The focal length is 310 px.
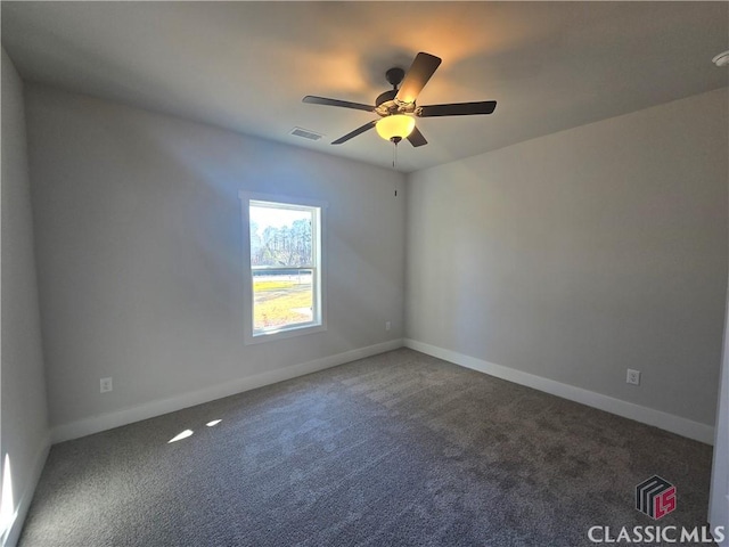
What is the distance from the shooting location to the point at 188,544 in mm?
1542

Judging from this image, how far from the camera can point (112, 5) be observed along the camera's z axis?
1.50 metres

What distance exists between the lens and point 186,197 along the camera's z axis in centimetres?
285

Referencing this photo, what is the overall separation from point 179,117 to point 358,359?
11.0 feet

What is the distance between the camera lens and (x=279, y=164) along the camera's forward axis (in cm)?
339

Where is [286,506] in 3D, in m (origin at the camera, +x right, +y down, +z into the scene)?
(-0.45, 1.34, 1.77)

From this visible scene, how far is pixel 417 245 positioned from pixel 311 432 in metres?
2.95

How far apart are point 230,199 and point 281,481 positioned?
2.49 meters

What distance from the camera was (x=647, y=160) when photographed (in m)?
2.58

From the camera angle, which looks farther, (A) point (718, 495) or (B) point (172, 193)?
(B) point (172, 193)

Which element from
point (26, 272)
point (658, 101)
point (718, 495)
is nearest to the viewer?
point (718, 495)

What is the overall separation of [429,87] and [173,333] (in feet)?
9.83

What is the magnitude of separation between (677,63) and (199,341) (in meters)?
4.22

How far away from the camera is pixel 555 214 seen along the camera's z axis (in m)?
3.14

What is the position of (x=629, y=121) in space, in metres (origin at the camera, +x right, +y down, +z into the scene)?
(2.27, -1.30, 2.63)

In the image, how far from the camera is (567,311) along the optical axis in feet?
10.2

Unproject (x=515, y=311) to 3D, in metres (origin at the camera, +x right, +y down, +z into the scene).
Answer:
(1.72, 0.43, 3.50)

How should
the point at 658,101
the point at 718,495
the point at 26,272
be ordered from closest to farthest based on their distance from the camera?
the point at 718,495, the point at 26,272, the point at 658,101

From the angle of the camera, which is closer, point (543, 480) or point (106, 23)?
point (106, 23)

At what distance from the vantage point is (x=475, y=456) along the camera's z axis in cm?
220

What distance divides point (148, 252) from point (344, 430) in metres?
2.27

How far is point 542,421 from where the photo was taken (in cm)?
266
